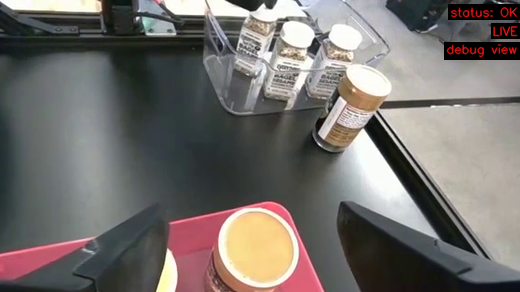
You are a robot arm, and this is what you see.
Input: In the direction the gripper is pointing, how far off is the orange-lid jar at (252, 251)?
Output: 8.0 centimetres forward.
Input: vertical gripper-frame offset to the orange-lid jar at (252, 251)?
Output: A correction of 7.4 centimetres down.
